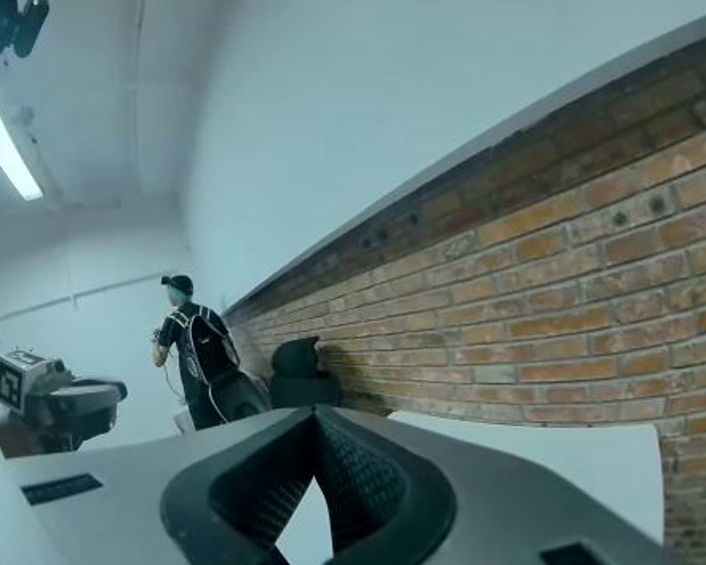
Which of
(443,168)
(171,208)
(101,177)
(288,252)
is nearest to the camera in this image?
(443,168)

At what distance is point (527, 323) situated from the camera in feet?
1.698

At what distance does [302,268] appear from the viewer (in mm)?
1128

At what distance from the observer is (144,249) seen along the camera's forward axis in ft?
6.942

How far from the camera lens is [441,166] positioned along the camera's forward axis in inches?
19.25

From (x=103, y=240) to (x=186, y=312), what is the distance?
1771 mm

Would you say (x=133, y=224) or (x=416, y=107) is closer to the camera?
(x=416, y=107)

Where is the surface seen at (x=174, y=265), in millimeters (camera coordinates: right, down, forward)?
(-2030, -213, 2308)

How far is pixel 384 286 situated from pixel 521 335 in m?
0.426

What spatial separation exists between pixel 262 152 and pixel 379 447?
3.460ft

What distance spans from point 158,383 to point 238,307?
1.248 m

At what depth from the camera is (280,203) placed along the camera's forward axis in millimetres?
867

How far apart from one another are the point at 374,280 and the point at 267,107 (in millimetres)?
773

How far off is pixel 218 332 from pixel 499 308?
1.665 meters

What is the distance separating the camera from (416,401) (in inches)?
31.69

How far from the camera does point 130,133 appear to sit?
134.1 centimetres

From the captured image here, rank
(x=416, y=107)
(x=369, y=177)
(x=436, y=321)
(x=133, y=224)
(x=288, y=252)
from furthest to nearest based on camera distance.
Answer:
(x=133, y=224), (x=288, y=252), (x=436, y=321), (x=369, y=177), (x=416, y=107)

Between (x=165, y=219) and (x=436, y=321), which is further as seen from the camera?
(x=165, y=219)

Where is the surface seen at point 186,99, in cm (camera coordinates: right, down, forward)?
(-125.4, -148.6, 136.7)

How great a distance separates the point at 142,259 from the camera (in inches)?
82.15

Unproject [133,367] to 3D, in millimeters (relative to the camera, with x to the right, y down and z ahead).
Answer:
(-2193, 868, 1745)

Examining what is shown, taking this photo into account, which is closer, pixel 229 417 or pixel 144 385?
pixel 229 417

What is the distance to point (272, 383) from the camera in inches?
45.48
